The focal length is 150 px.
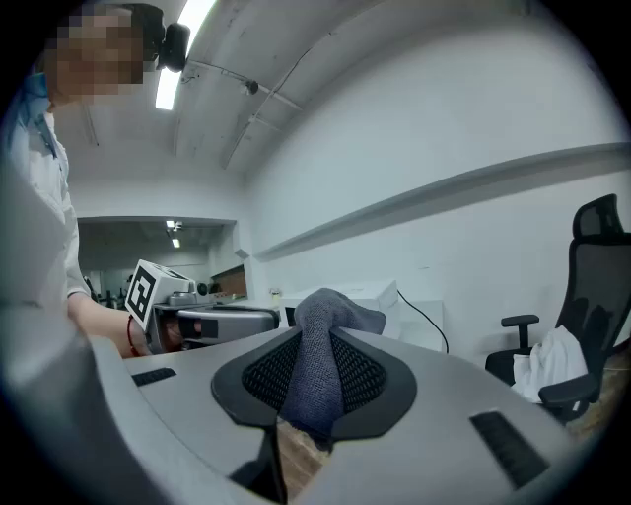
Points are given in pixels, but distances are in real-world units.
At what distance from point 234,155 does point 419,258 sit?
9.352 ft

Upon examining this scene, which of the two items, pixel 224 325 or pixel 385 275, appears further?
pixel 385 275

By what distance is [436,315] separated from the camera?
25.16 inches

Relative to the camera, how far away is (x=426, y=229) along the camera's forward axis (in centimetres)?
83.5

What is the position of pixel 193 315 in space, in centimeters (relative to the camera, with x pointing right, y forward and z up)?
(-11.6, 11.3, -5.9)

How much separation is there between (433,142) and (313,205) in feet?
3.42

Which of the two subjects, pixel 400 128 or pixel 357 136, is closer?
pixel 400 128

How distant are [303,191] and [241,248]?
1465 millimetres

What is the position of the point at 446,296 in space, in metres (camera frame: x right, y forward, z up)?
(0.828, 0.746, -0.274)

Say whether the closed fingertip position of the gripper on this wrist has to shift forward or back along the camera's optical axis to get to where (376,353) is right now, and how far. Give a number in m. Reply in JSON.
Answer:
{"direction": "back", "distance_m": 0.038}

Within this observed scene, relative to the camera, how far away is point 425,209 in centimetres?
82.9

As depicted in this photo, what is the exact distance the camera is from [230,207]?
2.25m

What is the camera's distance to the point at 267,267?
2.30 m

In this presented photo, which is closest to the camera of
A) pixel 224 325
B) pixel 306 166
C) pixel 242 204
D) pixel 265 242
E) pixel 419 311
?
pixel 224 325

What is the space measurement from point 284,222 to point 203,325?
163.1 centimetres

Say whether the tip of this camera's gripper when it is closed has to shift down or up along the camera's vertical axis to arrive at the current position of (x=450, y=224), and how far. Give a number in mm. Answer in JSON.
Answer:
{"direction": "up", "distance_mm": 231}

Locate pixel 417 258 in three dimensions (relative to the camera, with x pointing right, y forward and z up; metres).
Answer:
(0.683, 0.885, -0.038)

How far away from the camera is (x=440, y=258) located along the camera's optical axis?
0.78 m

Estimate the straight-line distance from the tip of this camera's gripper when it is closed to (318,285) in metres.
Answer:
1.45

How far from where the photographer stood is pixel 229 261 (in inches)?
141.14

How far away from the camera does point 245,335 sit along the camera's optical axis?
12.1cm

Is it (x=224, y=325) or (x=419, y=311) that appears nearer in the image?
(x=224, y=325)

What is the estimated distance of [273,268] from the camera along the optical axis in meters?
2.17

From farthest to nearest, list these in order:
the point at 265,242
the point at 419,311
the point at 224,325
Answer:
the point at 265,242 → the point at 419,311 → the point at 224,325

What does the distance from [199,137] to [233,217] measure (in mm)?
1396

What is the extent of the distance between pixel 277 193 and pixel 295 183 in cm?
35.9

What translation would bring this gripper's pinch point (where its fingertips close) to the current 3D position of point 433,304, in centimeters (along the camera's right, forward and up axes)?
(73.8, 65.1, -26.4)
